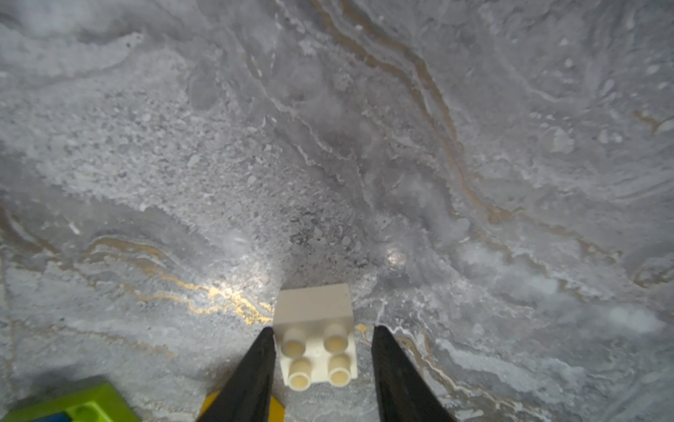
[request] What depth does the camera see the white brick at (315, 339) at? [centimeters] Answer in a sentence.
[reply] The estimated depth of the white brick at (315, 339) from the camera is 9.2 centimeters.
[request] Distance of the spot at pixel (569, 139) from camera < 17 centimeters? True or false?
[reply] true
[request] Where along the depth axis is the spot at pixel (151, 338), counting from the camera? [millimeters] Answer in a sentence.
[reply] The spot at pixel (151, 338) lies at roughly 115 millimeters from the camera.
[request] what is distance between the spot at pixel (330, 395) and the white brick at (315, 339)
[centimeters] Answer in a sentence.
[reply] In the real scene, the spot at pixel (330, 395) and the white brick at (315, 339) are separated by 6.2 centimeters, point to point.
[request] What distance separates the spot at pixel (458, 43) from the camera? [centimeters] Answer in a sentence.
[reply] Measured from the camera, the spot at pixel (458, 43) is 8.2 centimeters away.
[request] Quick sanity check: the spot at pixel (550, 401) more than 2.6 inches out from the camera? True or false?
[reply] true
